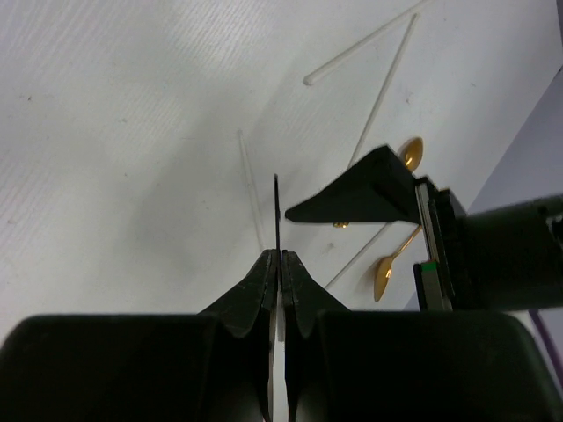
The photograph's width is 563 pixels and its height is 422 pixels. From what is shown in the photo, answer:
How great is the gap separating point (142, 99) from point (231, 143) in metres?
0.079

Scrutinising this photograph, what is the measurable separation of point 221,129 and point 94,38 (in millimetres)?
106

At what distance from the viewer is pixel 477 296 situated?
16.9 centimetres

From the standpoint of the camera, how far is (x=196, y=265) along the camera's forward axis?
0.319 m

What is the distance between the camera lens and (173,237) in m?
0.296

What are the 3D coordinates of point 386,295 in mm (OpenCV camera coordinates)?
(167, 133, 534)

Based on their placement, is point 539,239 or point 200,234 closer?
point 539,239

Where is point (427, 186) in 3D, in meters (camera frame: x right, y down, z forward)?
(0.082, -0.012, 0.189)

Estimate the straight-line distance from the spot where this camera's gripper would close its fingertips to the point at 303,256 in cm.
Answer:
24.9

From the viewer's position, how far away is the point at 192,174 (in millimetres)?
284

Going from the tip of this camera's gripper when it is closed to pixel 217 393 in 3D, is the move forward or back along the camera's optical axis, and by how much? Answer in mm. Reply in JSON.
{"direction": "back", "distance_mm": 101}

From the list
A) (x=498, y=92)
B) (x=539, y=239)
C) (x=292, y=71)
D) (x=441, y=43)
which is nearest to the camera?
(x=539, y=239)

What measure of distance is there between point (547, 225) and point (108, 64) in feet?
0.871

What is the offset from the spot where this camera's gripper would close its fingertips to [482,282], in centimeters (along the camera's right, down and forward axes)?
(10.2, 1.6, 2.4)

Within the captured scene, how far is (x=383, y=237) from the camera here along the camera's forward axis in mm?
470

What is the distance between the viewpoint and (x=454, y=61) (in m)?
0.419

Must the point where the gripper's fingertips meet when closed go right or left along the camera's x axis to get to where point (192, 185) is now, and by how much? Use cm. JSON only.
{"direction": "left", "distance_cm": 7.2}

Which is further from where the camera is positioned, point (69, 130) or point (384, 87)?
point (384, 87)

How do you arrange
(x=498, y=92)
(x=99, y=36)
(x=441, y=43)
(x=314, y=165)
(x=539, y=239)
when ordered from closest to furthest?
(x=539, y=239)
(x=99, y=36)
(x=314, y=165)
(x=441, y=43)
(x=498, y=92)

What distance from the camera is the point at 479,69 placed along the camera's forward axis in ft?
1.496

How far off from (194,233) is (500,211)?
0.750 feet

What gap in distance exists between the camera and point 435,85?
0.416 m

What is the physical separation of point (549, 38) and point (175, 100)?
590 mm

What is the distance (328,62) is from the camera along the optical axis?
31.8 cm

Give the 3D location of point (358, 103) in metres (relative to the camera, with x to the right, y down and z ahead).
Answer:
(0.083, -0.110, 0.357)

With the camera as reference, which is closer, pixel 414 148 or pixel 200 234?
pixel 200 234

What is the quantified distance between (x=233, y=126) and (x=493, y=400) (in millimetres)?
279
